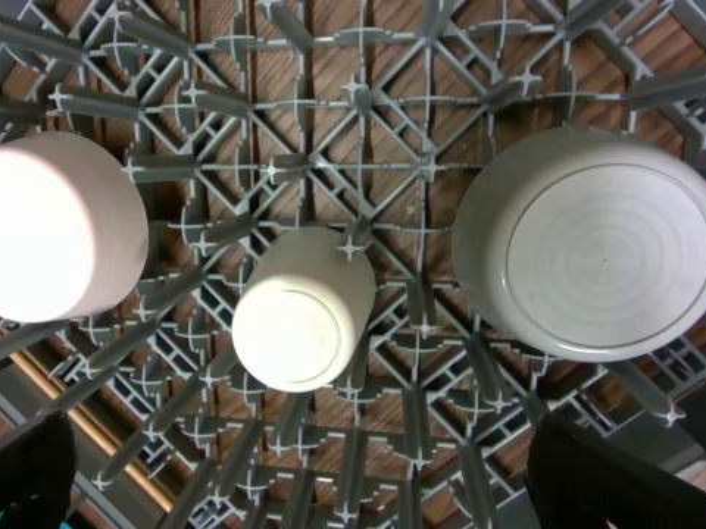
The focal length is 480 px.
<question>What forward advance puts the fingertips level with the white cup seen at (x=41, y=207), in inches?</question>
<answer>6.7 in</answer>
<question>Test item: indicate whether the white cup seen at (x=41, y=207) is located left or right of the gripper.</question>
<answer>Left</answer>
